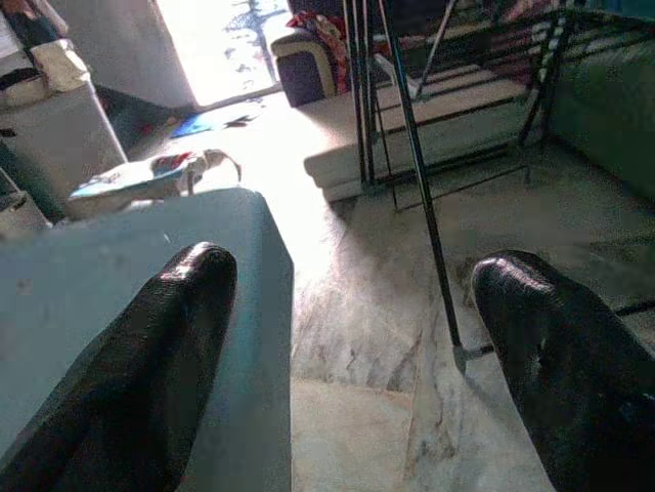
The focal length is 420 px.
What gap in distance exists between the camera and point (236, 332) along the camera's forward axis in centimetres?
10.8

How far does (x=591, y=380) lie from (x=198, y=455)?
73 millimetres

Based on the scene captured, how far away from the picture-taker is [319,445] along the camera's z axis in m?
0.807

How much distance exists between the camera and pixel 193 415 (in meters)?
0.073

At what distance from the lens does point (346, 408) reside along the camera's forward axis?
0.859 metres

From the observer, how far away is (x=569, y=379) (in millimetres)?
66

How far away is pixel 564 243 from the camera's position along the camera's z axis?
3.643 feet

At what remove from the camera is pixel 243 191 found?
0.163 meters

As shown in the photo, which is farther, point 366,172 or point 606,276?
point 366,172

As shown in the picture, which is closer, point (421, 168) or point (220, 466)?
point (220, 466)

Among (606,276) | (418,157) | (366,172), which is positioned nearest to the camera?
(418,157)

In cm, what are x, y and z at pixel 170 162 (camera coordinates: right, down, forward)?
(-53.3, -27.7, 137.0)

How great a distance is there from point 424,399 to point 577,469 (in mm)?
837

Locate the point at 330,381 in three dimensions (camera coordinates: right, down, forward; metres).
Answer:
(-0.003, 0.300, 0.918)

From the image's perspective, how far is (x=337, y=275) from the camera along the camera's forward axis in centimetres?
119.6

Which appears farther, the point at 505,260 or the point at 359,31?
the point at 359,31

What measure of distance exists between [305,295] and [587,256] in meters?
0.741

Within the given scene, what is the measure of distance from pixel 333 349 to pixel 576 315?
94.7cm

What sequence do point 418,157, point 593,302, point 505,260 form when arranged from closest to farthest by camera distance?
point 593,302
point 505,260
point 418,157

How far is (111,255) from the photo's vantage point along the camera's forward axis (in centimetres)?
16.1

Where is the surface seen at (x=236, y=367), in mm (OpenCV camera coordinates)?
(-23, 29, 99)
